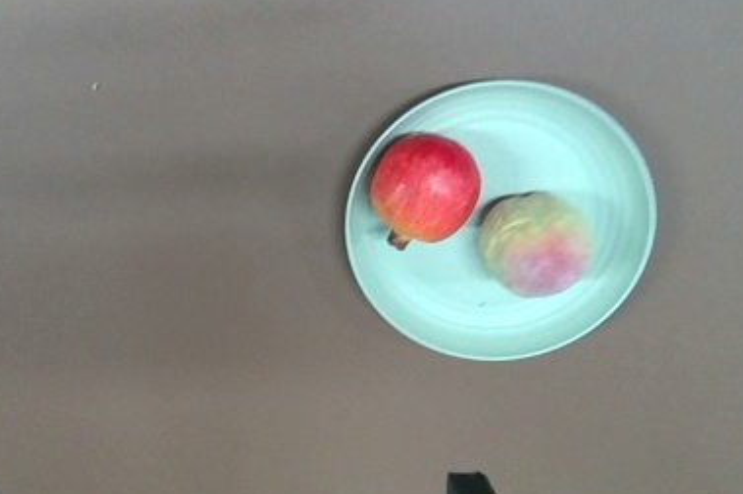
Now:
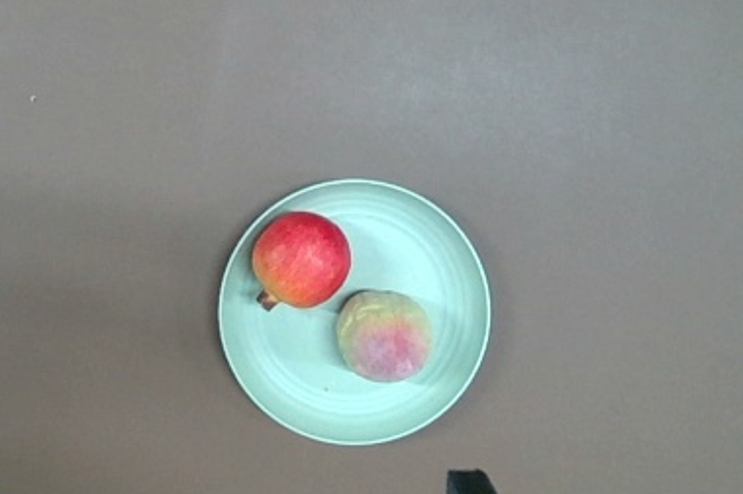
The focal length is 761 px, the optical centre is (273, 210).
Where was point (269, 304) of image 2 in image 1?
[401, 243]
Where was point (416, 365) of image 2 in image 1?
[578, 273]
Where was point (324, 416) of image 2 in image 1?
[485, 333]
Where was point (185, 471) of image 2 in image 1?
[354, 407]
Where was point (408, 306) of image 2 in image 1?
[556, 211]
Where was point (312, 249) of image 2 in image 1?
[436, 181]
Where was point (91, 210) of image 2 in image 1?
[190, 181]
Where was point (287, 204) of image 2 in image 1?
[397, 128]
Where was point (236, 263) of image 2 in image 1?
[356, 200]
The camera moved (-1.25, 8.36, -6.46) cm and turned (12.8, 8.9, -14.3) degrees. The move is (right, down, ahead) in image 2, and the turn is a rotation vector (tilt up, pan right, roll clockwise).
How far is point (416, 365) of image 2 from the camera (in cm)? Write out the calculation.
Same point in image 1: (578, 273)
Lens distortion: small
Without the rotation = (578, 273) rotated by (-12.8, -8.9, 14.3) degrees = (415, 503)
Disparity in y = 503 − 365 = 138 px
Pixels from centre = 503 − 210 = 293 px
Depth = (focal length × move down − pixels from centre × move ahead) / disparity = (761 × 8.36 − 293 × (-6.46)) / 138 = (6361.96 − (-1892.78)) / 138 = 8254.74 / 138 = 59.8 cm
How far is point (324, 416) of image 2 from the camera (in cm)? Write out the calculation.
Same point in image 1: (485, 333)
Lens distortion: small
Without the rotation = (485, 333) rotated by (-12.8, -8.9, 14.3) degrees = (313, 547)
Disparity in y = 547 − 416 = 131 px
Pixels from centre = 547 − 210 = 337 px
Depth = (focal length × move down − pixels from centre × move ahead) / disparity = (761 × 8.36 − 337 × (-6.46)) / 131 = (6361.96 − (-2177.02)) / 131 = 8538.98 / 131 = 65.2 cm
